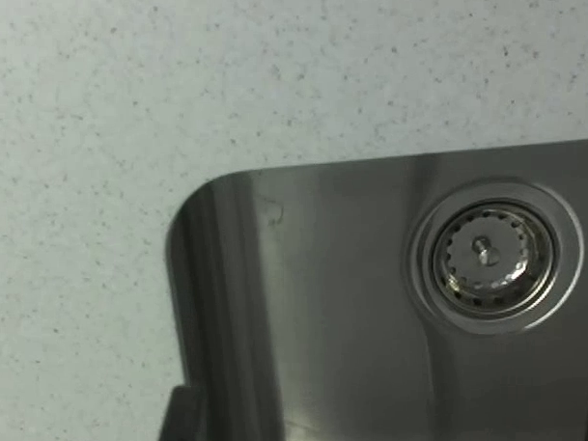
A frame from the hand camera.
Query: If the wrist turned the camera toward the drain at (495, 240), would it be turning right or left? Answer in JSON.
Result: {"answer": "right"}
Query: To tow the drain further from the centre of the photo, which side of it should the rope be tied to, right or left? Answer in JSON.
Result: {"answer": "right"}
